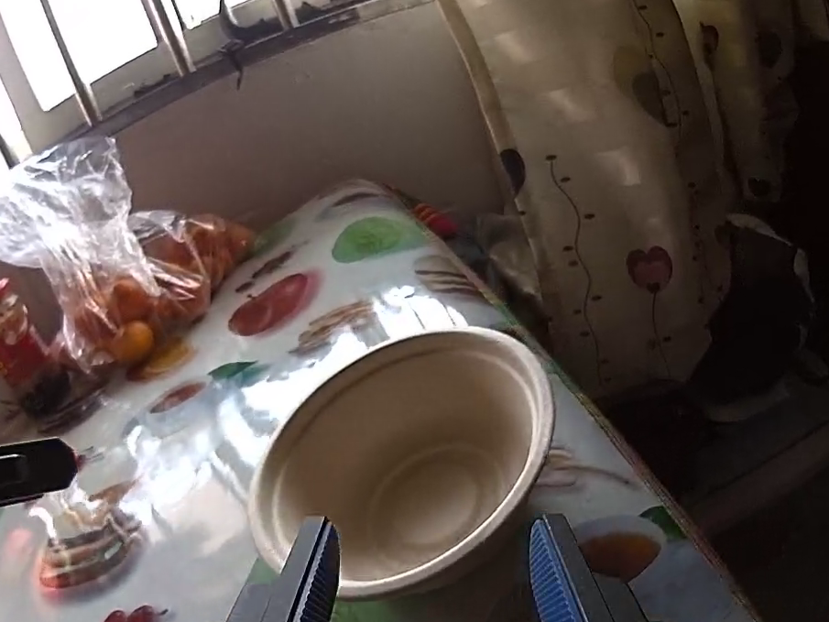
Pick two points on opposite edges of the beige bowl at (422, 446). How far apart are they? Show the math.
Actual size ≈ 12.5 cm
Opposite edges: (267, 561), (542, 369)
Size in pixels = √((542 - 267)² + (561 - 369)²) = 335 px
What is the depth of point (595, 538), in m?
0.21
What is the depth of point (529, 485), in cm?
17.3
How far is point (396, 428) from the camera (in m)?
0.27
